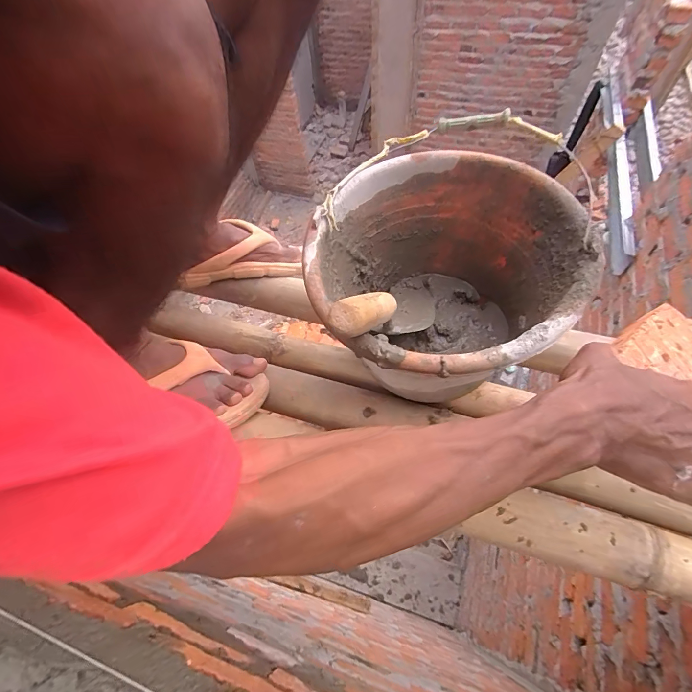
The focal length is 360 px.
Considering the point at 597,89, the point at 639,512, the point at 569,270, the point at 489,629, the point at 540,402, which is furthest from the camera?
the point at 597,89

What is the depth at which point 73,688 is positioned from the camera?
26.9 cm

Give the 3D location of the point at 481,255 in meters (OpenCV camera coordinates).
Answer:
(0.182, -0.120, 0.489)

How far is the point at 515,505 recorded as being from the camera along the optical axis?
374 mm

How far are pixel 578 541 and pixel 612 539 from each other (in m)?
0.034

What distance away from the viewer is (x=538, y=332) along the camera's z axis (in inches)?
11.36

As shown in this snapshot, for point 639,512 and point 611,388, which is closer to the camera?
point 611,388

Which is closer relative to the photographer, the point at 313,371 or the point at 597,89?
the point at 313,371

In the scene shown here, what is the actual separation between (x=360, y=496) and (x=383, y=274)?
0.383 meters

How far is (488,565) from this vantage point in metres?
1.556

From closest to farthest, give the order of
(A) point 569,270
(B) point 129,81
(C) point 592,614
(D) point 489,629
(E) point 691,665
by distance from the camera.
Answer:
1. (B) point 129,81
2. (A) point 569,270
3. (E) point 691,665
4. (C) point 592,614
5. (D) point 489,629

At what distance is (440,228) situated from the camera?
49.0 centimetres

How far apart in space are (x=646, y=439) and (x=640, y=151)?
5.311 feet

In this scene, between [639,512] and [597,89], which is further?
[597,89]

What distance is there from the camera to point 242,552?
17.4 cm

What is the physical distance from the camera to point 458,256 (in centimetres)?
51.5

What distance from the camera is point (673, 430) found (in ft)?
0.799

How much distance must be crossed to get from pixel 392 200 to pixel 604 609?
940 mm

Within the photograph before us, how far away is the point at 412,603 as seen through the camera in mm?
1881

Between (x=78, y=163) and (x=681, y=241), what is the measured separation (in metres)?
1.128

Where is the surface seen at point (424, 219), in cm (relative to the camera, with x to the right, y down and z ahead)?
(10.2, -16.5, 47.7)

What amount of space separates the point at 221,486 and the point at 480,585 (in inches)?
74.38

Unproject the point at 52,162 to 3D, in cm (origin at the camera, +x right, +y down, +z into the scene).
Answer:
(-11.9, -7.4, 14.8)
